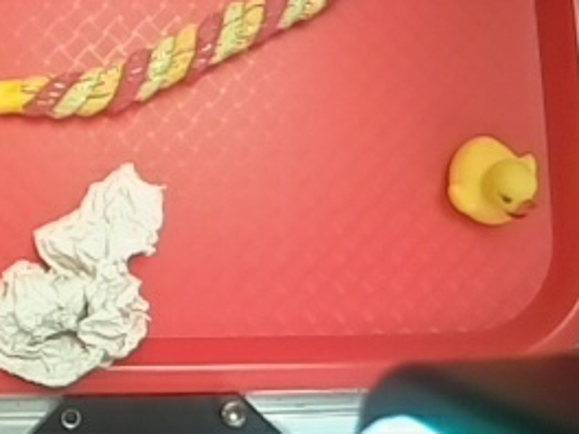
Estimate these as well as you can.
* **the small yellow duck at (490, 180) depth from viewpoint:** 30.7 centimetres
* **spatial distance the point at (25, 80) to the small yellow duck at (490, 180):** 18.6 centimetres
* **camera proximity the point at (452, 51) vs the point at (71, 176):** the point at (71, 176)
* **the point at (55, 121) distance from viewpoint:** 27.7 centimetres
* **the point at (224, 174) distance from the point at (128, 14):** 7.6 centimetres
